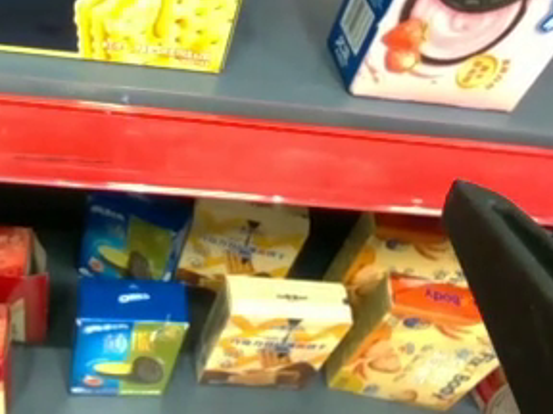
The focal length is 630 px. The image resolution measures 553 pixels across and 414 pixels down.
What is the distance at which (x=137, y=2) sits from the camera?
0.815 feet

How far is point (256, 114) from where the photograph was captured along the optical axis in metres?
0.28

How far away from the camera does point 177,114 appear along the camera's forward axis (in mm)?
263

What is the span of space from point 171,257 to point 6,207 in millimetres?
206

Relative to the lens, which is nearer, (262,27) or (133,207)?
(262,27)

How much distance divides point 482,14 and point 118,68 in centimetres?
15.9

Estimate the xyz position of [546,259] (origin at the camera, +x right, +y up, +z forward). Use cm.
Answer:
(4.1, -0.8, 10.5)

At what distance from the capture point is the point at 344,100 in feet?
0.99

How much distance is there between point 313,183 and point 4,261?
0.32m

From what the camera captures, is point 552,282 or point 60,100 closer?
point 552,282

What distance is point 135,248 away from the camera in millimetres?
590

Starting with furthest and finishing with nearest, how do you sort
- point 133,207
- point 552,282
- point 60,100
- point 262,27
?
point 133,207 > point 262,27 > point 60,100 > point 552,282

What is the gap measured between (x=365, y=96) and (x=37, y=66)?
0.501 ft

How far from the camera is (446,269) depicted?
0.62 metres

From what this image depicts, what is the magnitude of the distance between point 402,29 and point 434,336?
1.267ft

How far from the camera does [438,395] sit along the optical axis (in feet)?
2.28

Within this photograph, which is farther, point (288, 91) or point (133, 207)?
point (133, 207)

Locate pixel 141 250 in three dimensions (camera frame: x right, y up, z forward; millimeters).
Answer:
(-131, -42, 592)

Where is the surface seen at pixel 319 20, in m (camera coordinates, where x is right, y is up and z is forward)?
(0.022, 0.100, 0.344)

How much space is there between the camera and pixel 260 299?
522mm

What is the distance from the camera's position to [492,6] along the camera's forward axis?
0.29 metres

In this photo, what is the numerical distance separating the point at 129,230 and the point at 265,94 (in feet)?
1.07

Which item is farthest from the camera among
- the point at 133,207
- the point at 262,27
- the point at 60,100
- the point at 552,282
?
the point at 133,207
